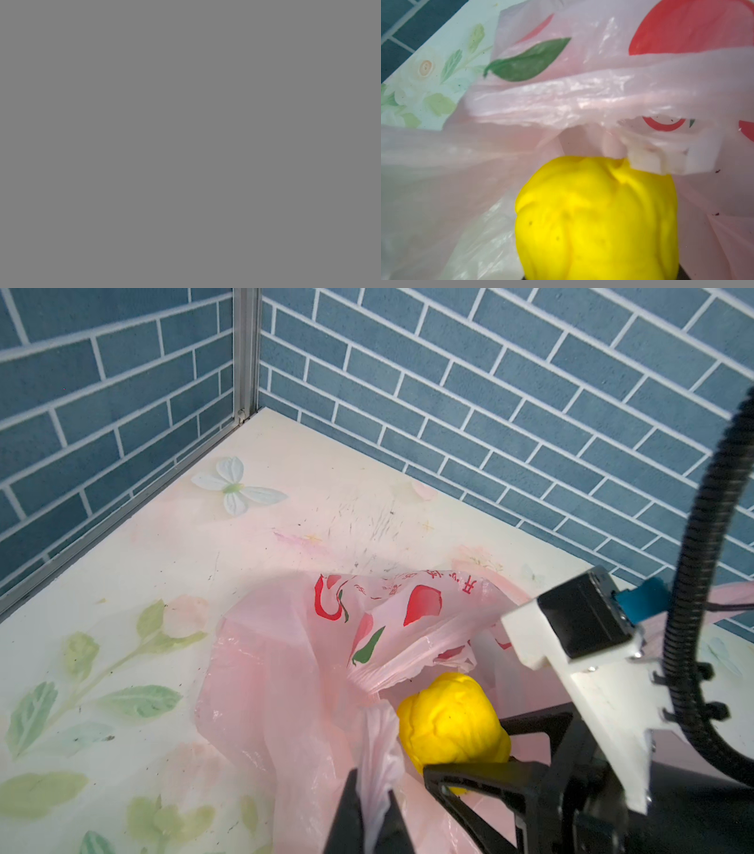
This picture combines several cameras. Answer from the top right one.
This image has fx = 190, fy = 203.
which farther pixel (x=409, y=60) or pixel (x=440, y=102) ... Pixel (x=409, y=60).
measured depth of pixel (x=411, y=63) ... 0.32 meters.
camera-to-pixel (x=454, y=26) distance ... 0.31 meters.
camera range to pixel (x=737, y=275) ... 0.12 meters.
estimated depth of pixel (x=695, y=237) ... 0.14 meters.
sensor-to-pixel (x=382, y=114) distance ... 0.31 meters.
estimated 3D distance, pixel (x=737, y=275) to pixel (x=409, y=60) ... 0.45 meters.
